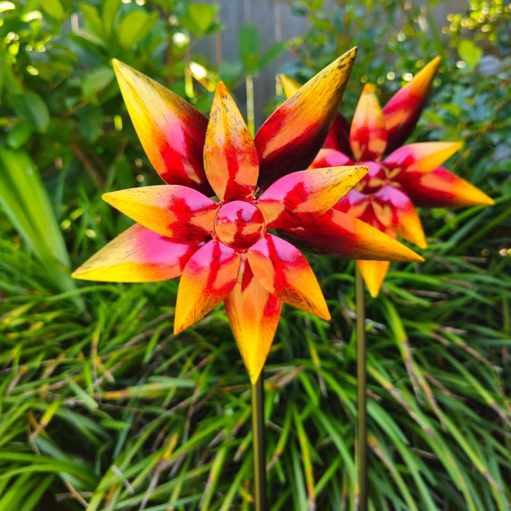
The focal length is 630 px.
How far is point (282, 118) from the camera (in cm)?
43.1
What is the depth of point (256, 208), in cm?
42.7
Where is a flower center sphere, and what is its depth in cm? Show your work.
Pixel: (239, 224)
Edge pixels: (215, 217), (263, 231)
Size in the image = √((263 - 215)² + (231 - 217)²) = 50 px
Real size ≈ 3.3 cm
Distance = focal length · real size / size in the image = 630 · 3.3 / 50 = 41.6 cm
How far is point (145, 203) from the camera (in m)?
0.422
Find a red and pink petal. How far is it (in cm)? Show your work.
Pixel: (302, 123)
Edge pixels: (259, 185), (355, 47)
Size in the image = √((355 - 259)² + (185 - 47)²) = 168 px
Real size ≈ 11.5 cm
Distance = focal length · real size / size in the image = 630 · 11.5 / 168 = 43.1 cm
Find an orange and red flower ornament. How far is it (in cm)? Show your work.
Pixel: (237, 206)
Edge pixels: (174, 327), (353, 49)
Size in the image = √((353 - 174)² + (327 - 49)²) = 331 px
Real size ≈ 22.6 cm
Distance = focal length · real size / size in the image = 630 · 22.6 / 331 = 43.0 cm
